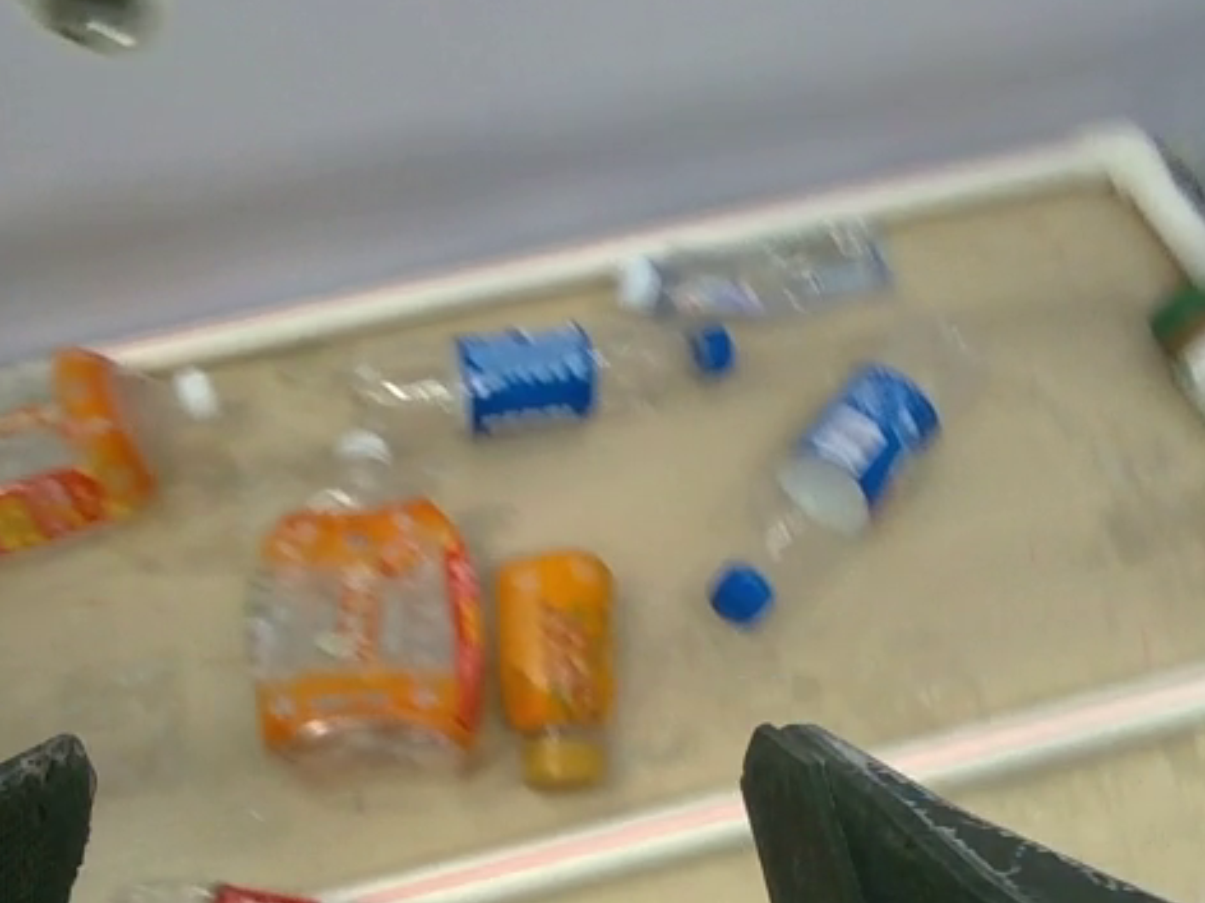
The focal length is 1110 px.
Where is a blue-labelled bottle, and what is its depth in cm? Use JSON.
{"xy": [874, 429], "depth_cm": 60.4}
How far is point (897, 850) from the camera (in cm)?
10.2
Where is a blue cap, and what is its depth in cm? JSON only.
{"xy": [739, 595], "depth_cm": 57.3}
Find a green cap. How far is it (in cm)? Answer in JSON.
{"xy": [1198, 302], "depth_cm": 65.9}
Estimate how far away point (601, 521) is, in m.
0.644
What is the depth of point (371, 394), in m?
0.657
